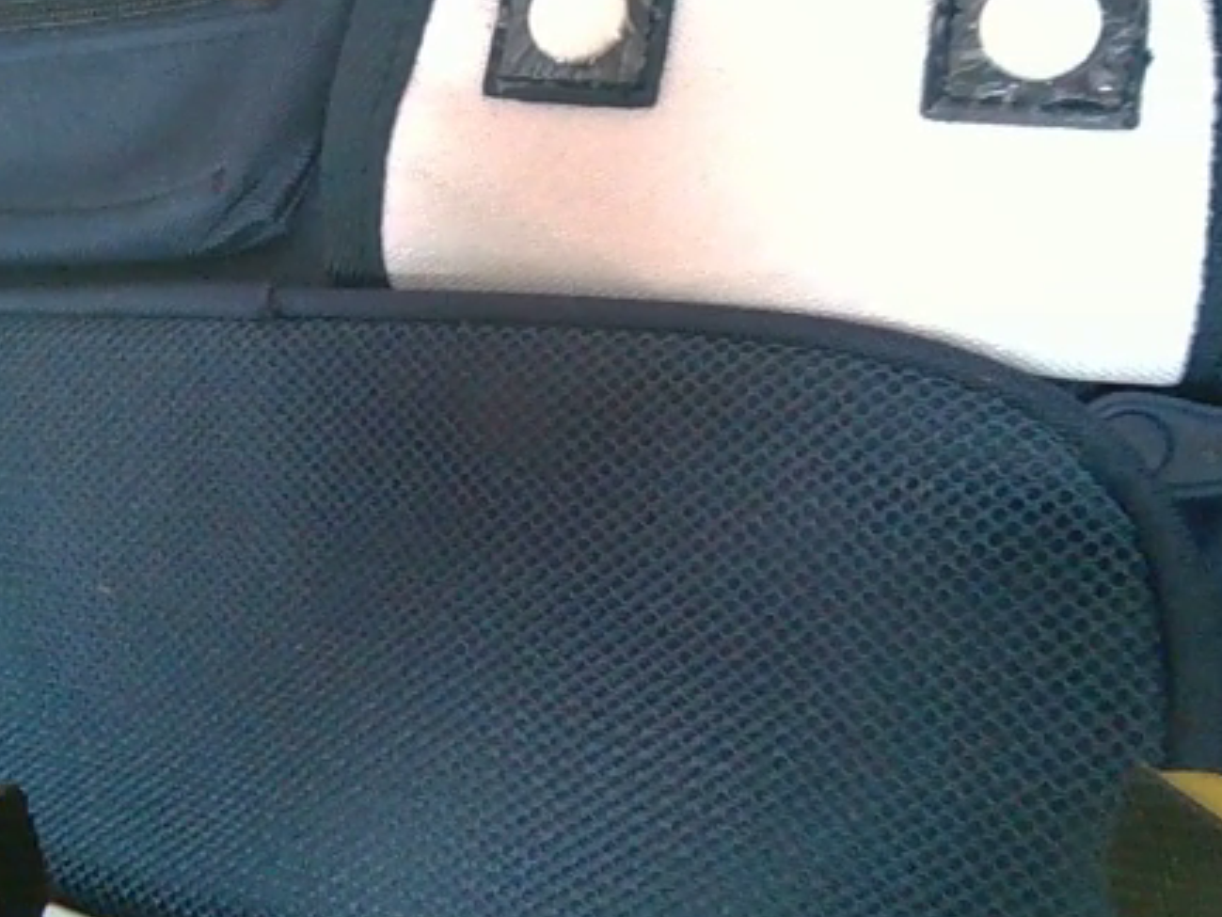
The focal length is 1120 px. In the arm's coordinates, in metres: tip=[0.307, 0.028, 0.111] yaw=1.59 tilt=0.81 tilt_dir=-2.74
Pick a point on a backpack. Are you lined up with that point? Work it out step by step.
Backpack: pixel (563, 348)
Going straight down, the gripper lands at: (716, 807)
Offset right in the image ≈ -0.017 m
Offset up in the image ≈ 0.060 m
Image right, in the arm's axes = (cos(yaw), sin(yaw)) = (cos(1.59), sin(1.59)) = (-0.019, 1.000)
Image up, in the arm's axes = (-sin(yaw), cos(yaw)) = (-1.000, -0.019)
Move = offset right × image right + offset up × image up = -0.017 × (-0.019, 1.000) + 0.060 × (-1.000, -0.019) = (-0.060, -0.018) m
Target = tip + move = (0.307, 0.028) + (-0.060, -0.018) = (0.247, 0.010) m
Length of the move = √((-0.060)² + (-0.018)²) = 0.063 m
Lined up (within 0.02 m)? 0.063 ≥ 0.02, so no
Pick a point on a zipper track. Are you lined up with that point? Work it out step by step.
Zipper track: pixel (43, 9)
Going straight down, the gripper lands at: (716, 807)
Offset right in the image ≈ -0.114 m
Offset up in the image ≈ 0.140 m
Image right, in the arm's axes = (cos(yaw), sin(yaw)) = (cos(1.59), sin(1.59)) = (-0.019, 1.000)
Image up, in the arm's axes = (-sin(yaw), cos(yaw)) = (-1.000, -0.019)
Move = offset right × image right + offset up × image up = -0.114 × (-0.019, 1.000) + 0.140 × (-1.000, -0.019) = (-0.138, -0.117) m
Target = tip + move = (0.307, 0.028) + (-0.138, -0.117) = (0.169, -0.089) m
Length of the move = √((-0.138)² + (-0.117)²) = 0.181 m
Lined up (within 0.02 m)? 0.181 ≥ 0.02, so no
